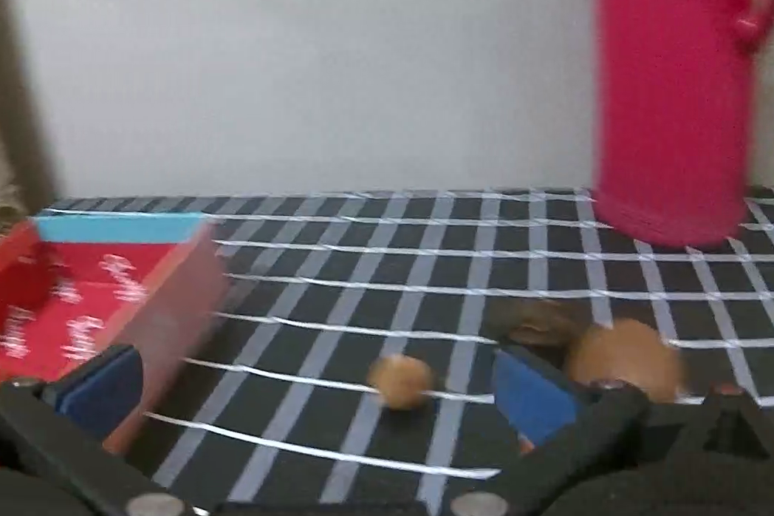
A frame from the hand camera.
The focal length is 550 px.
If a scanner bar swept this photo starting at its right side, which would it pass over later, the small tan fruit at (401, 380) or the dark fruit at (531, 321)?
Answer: the small tan fruit
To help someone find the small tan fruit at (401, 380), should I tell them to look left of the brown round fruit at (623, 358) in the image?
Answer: yes
